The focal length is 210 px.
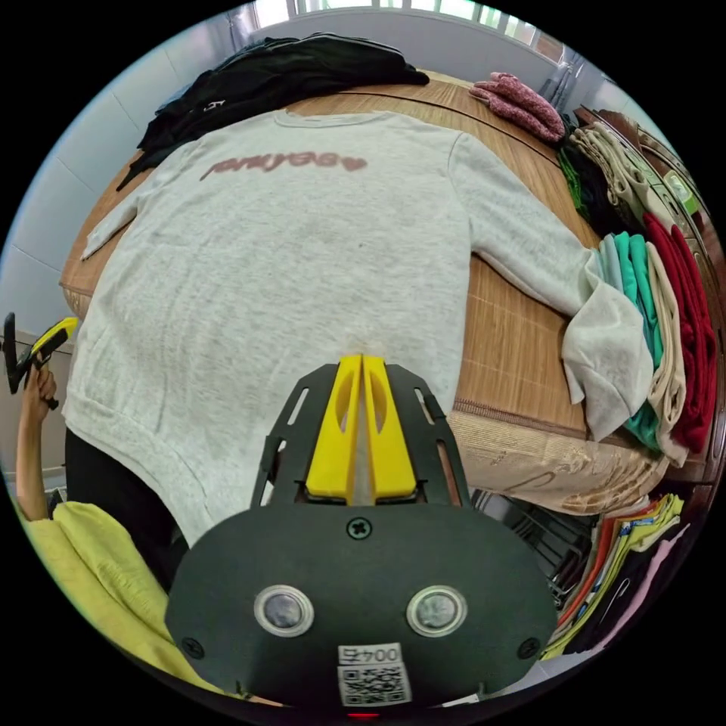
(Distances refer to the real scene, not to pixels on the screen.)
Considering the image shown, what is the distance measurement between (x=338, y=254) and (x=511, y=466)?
0.30 meters

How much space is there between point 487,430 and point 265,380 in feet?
0.74

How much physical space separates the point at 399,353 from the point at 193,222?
0.35 meters

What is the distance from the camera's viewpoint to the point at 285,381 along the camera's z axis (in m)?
0.18

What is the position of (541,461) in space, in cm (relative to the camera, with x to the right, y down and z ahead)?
(21.9, 11.5, 18.4)

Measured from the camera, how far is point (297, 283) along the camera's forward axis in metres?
0.20

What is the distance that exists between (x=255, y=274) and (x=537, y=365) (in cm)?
33.3

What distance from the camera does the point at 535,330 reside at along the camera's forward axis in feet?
0.66

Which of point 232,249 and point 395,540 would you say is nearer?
point 395,540

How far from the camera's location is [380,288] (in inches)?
7.55

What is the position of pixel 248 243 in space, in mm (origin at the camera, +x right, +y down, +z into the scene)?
(-132, -145, 203)

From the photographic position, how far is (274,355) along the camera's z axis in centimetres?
18.7

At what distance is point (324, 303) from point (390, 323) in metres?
0.07

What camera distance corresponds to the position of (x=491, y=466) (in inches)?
7.54

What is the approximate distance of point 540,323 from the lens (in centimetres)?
20.2

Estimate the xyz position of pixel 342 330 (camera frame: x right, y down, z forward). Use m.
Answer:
(-0.016, -0.033, 0.187)

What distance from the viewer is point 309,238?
7.99 inches

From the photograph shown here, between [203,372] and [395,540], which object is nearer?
[395,540]

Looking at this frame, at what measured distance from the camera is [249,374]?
0.19 meters

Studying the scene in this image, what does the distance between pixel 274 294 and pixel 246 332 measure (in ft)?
0.15
